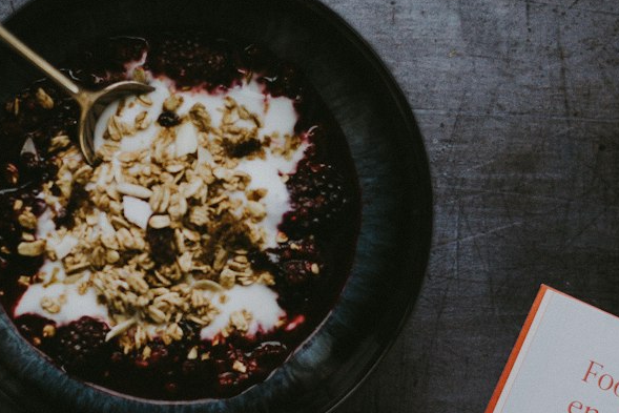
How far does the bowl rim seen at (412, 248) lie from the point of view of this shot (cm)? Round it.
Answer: 40 centimetres
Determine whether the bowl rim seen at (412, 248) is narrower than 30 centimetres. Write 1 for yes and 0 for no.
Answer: 1
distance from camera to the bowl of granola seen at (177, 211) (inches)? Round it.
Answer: 16 inches
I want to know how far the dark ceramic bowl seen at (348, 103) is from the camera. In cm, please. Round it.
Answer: 41 centimetres
